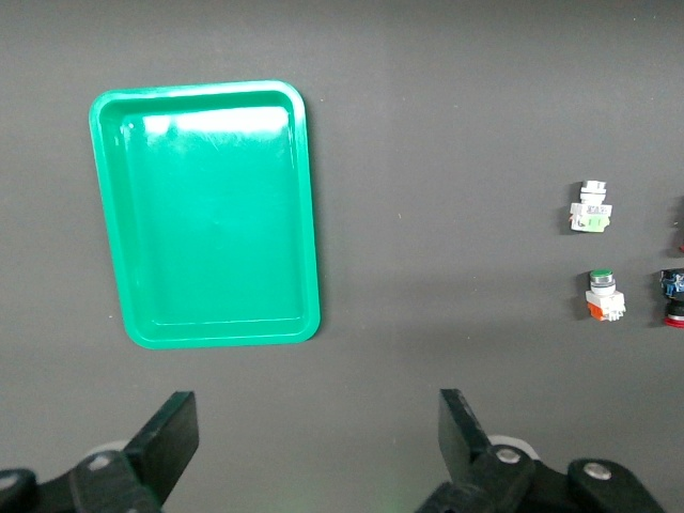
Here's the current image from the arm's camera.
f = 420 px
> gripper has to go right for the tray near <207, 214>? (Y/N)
N
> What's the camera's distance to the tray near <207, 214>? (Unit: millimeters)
547 millimeters
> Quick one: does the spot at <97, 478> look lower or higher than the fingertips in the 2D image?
lower
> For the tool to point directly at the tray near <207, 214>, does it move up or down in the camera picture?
up
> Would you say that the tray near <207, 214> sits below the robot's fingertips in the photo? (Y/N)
N
